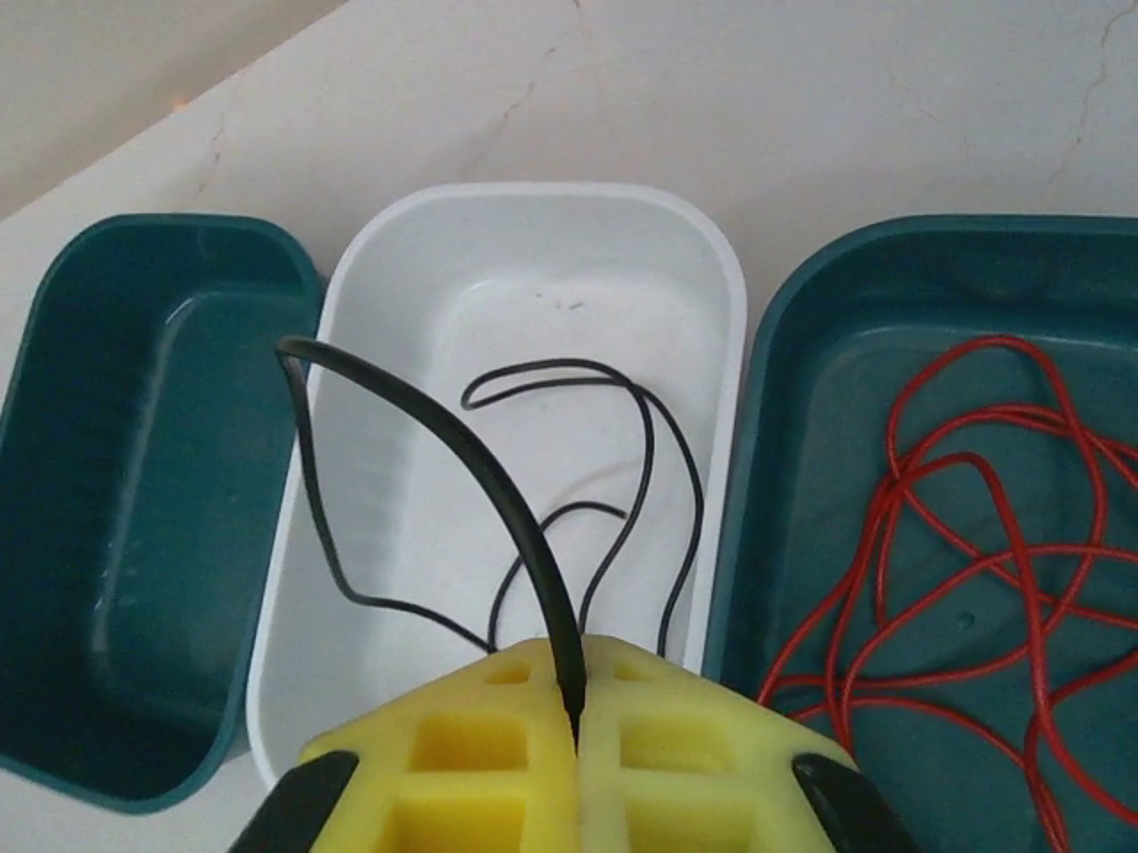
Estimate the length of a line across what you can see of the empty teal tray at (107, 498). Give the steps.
Real size ≈ 24.3 cm
Edge pixels: (76, 794), (189, 215)
Apparent size = √((189 - 76)² + (794 - 215)²) = 590 px
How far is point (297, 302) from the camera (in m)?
0.354
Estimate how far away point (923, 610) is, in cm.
25.1
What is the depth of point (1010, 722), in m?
0.237
